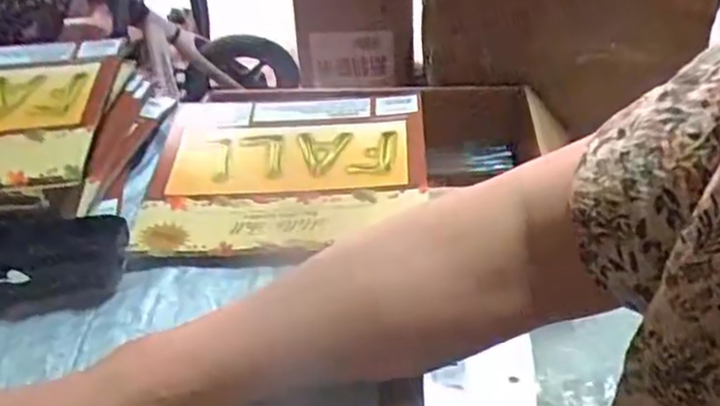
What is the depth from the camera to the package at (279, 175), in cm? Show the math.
Edge pixels: (138, 211), (427, 198)
Actual span across the line of sight ≈ 20.7 cm
Span in pixels = sqrt((427 - 138)^2 + (211 - 198)^2) = 289 px
Focal length ≈ 690 px
Distance = focal length * actual span / span in pixels = 690 * 20.7 / 289 = 49.4 cm
